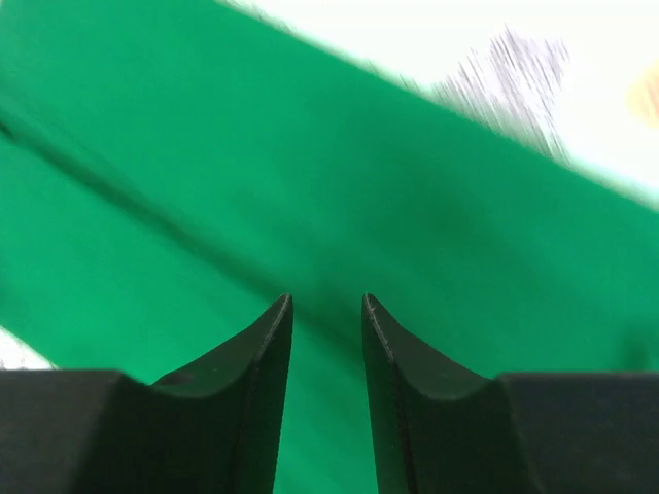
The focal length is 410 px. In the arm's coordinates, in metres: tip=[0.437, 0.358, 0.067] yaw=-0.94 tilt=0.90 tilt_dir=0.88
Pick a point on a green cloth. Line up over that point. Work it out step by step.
Green cloth: pixel (202, 167)
Where the gripper would land: (352, 292)
Gap right in the picture ≈ -0.078 m
Gap up in the picture ≈ 0.062 m
Picture right, in the arm's axes = (cos(yaw), sin(yaw)) = (cos(-0.94), sin(-0.94)) = (0.590, -0.808)
Picture up, in the arm's axes = (-sin(yaw), cos(yaw)) = (0.808, 0.590)
Move = gap right * picture right + gap up * picture up = -0.078 * (0.590, -0.808) + 0.062 * (0.808, 0.590) = (0.004, 0.100) m
Target = tip + move = (0.437, 0.358) + (0.004, 0.100) = (0.441, 0.458) m
Length of the move = sqrt(0.004^2 + 0.100^2) = 0.100 m
Lined up before the move (within 0.02 m)? 0.100 >= 0.02, so no
